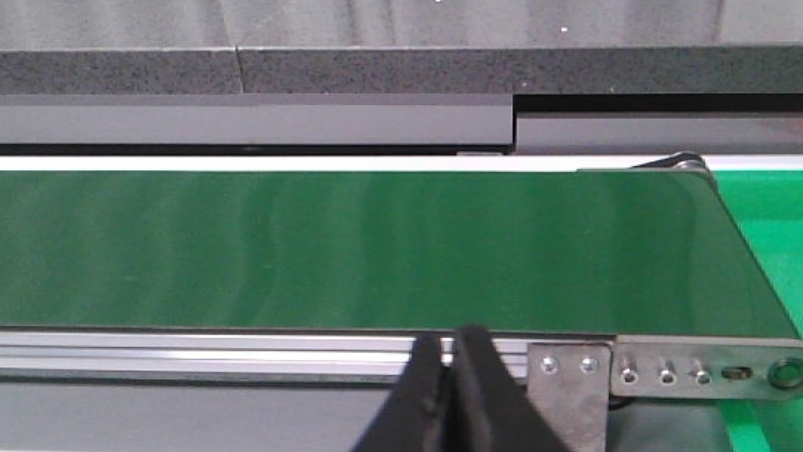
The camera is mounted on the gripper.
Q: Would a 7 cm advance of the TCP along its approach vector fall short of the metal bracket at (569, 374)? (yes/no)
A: Yes.
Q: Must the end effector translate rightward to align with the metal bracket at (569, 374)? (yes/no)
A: Yes.
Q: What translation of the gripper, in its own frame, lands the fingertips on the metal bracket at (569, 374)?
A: Right 4.7 cm, then down 10.5 cm, then forward 15.6 cm.
